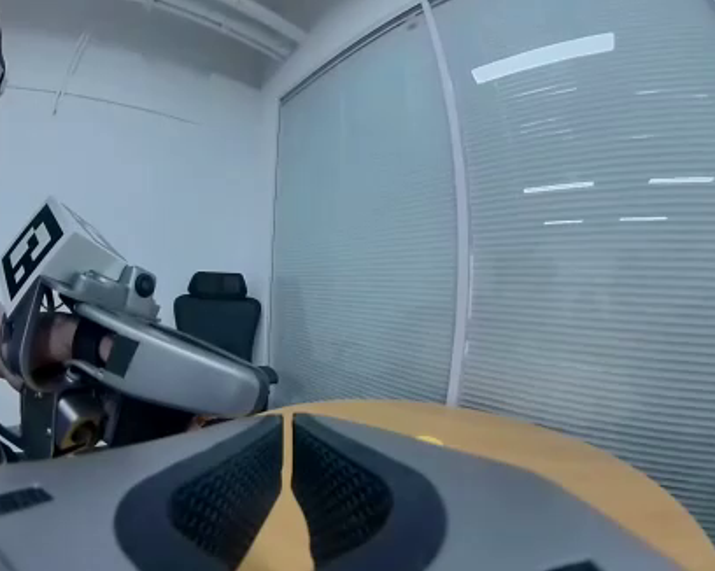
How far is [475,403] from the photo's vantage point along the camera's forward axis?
82.0 cm

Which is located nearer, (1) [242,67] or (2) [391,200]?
(2) [391,200]

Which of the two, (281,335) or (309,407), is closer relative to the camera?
(309,407)

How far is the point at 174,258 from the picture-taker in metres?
1.23

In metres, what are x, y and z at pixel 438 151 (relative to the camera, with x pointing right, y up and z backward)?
(0.308, 0.472, -0.909)

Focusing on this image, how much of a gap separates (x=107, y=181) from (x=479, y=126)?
1.70 metres

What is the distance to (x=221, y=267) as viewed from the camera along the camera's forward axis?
143.8 cm

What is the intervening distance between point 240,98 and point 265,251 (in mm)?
1114

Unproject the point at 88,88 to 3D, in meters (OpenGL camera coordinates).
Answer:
(-1.385, 1.124, -0.744)

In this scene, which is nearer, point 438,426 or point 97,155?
point 438,426

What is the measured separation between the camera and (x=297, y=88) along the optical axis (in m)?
1.36

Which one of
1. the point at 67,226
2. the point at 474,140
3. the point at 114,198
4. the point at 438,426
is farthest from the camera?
the point at 114,198

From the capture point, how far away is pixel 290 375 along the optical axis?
1.35 meters

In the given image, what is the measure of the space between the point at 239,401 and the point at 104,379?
68 mm

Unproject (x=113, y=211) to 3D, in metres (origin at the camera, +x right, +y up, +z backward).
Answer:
(-1.241, 0.400, -0.961)

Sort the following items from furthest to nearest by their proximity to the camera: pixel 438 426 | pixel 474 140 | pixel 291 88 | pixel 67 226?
pixel 291 88
pixel 474 140
pixel 438 426
pixel 67 226

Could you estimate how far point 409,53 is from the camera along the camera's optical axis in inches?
37.29

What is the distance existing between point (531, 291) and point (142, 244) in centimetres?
169.2

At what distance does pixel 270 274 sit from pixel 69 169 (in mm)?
1276

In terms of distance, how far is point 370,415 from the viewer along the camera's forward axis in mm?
728

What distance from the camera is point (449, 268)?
35.25 inches

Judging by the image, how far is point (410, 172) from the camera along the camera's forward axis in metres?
0.98

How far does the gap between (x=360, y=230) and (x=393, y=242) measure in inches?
6.62
